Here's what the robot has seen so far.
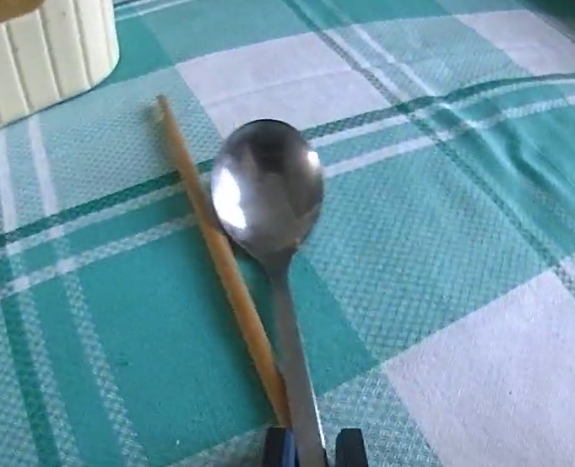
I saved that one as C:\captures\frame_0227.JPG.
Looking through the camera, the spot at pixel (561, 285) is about 16 cm away.
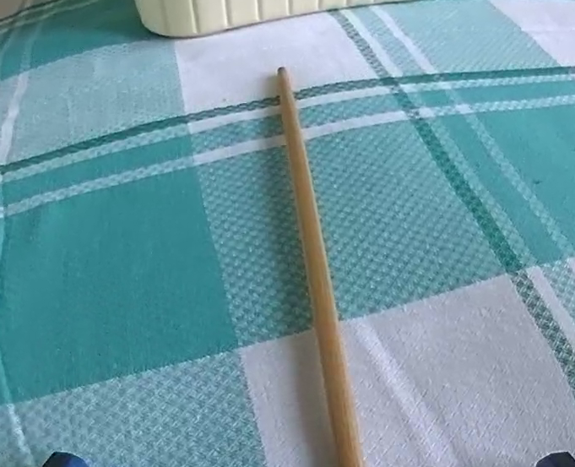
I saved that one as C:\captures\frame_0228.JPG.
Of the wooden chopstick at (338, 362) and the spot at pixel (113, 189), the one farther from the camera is the spot at pixel (113, 189).
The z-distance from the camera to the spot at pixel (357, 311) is 13 cm.
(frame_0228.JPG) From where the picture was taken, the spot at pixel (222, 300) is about 14 cm away.
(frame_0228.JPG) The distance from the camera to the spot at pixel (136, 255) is 15 cm.
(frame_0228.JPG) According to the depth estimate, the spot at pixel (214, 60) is 21 cm from the camera.
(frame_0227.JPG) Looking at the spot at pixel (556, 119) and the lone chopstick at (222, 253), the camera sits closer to the lone chopstick at (222, 253).
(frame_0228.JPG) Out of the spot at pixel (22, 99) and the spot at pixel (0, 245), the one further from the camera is the spot at pixel (22, 99).
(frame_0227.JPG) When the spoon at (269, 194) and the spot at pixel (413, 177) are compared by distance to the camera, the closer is the spoon at (269, 194).
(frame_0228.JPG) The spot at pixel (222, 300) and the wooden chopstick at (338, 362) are 3 cm apart.
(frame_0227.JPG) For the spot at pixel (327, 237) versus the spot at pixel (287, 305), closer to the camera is the spot at pixel (287, 305).
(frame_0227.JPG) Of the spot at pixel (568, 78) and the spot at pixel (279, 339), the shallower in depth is the spot at pixel (279, 339).
